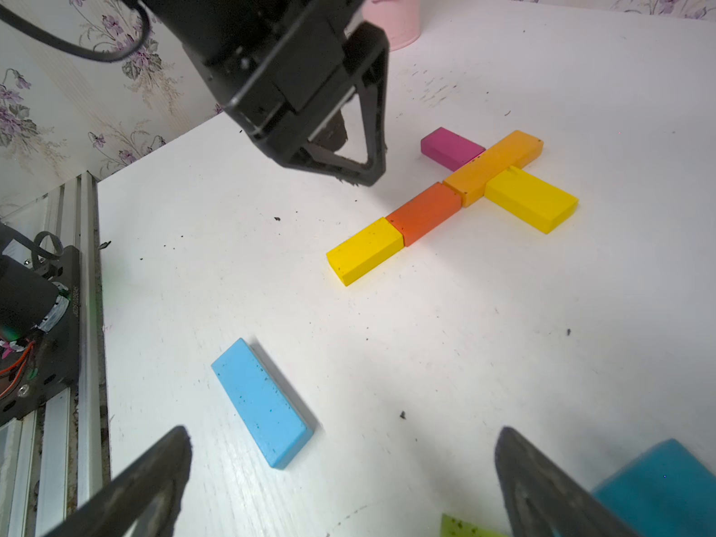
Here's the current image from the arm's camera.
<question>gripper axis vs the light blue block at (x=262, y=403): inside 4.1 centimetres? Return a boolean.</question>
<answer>False</answer>
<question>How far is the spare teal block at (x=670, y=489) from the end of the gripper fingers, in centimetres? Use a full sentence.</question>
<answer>The spare teal block at (x=670, y=489) sits 15.7 centimetres from the gripper's fingertips.</answer>
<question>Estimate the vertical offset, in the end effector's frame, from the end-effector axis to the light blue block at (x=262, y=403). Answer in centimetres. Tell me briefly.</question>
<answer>Move 7.5 centimetres down.</answer>
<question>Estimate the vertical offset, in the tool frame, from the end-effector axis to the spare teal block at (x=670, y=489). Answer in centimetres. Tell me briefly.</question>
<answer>It's 5.3 centimetres down in the gripper's frame.</answer>
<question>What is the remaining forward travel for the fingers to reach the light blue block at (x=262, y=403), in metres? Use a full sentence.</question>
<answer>Along where the gripper points, the separation between its tips and the light blue block at (x=262, y=403) is 0.080 metres.</answer>
